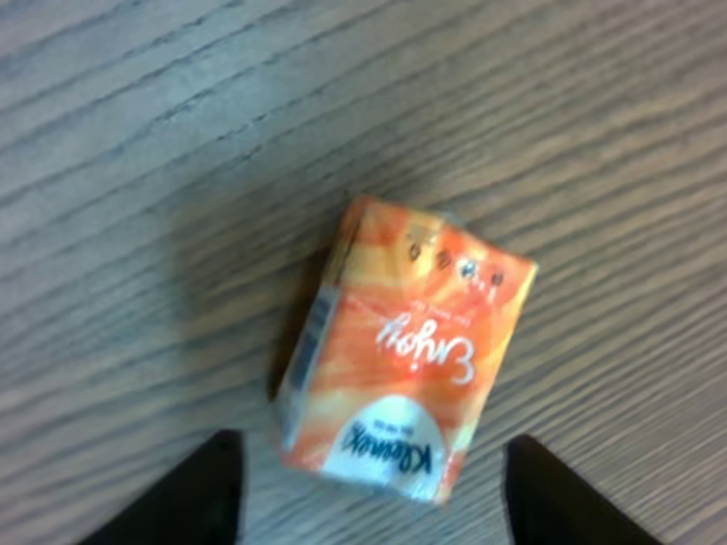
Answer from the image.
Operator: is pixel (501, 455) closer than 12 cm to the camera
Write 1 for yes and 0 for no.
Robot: 0
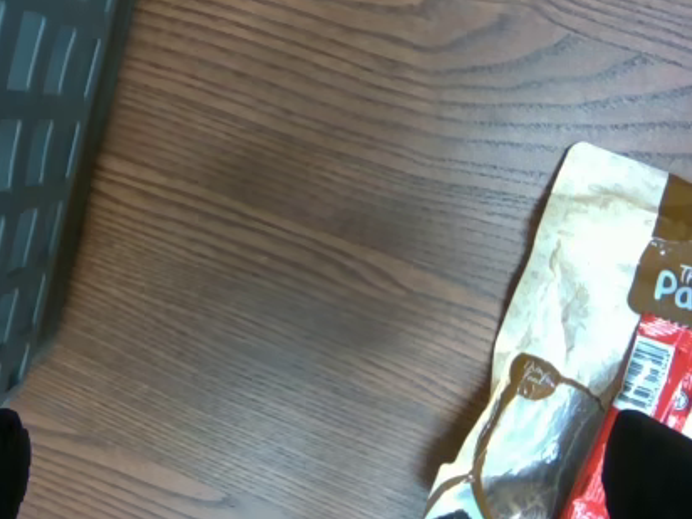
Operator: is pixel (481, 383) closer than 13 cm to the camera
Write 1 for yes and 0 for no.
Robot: 0
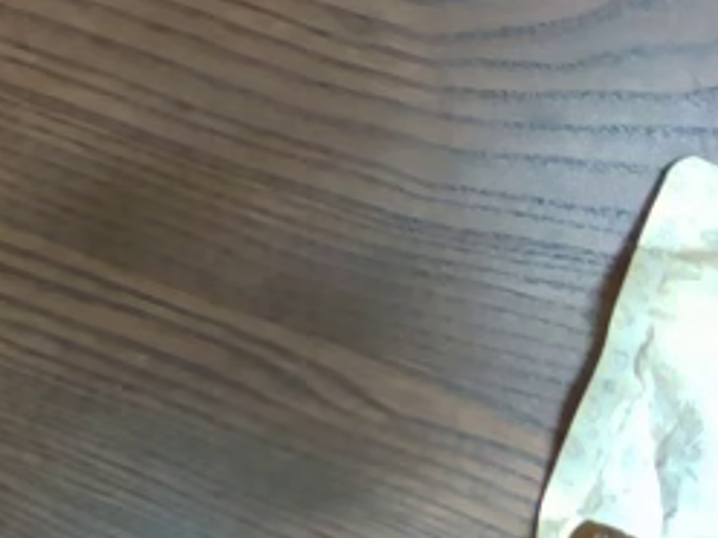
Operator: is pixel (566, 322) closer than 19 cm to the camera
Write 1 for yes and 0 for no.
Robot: 0
